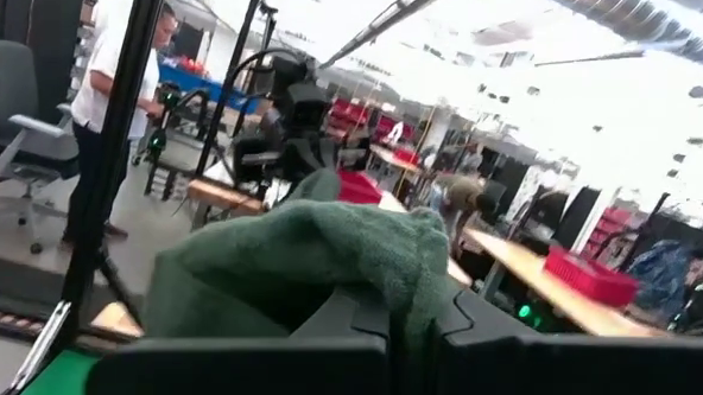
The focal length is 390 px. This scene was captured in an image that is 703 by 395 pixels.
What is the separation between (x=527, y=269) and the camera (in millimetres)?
3056

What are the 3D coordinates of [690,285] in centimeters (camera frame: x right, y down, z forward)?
(269.8, 69.9, 309.2)

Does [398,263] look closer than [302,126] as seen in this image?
Yes

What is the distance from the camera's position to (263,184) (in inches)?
19.78

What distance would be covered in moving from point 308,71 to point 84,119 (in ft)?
6.727

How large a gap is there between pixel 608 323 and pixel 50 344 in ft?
9.425

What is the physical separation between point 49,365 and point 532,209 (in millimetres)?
3967

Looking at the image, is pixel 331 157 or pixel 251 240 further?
pixel 331 157

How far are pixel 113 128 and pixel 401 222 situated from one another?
724 mm

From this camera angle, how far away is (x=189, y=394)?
0.036m

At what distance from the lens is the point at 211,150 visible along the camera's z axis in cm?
220.0

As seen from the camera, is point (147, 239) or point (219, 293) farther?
point (147, 239)

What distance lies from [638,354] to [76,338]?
3.292 feet

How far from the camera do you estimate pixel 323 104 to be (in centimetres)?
49.3

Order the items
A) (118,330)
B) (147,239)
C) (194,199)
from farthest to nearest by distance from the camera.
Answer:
(147,239) → (194,199) → (118,330)

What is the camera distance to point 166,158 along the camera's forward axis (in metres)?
2.179

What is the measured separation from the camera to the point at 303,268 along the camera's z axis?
0.095 m

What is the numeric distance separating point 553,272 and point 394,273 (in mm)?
3489

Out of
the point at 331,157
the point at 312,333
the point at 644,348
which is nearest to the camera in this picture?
the point at 644,348

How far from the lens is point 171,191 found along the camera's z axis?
2.145 metres

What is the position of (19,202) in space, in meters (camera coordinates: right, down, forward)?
(-2.300, 0.033, 2.597)

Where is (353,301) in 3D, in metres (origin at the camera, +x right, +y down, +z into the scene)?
(0.000, 0.019, 0.069)

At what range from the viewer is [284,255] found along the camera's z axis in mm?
98
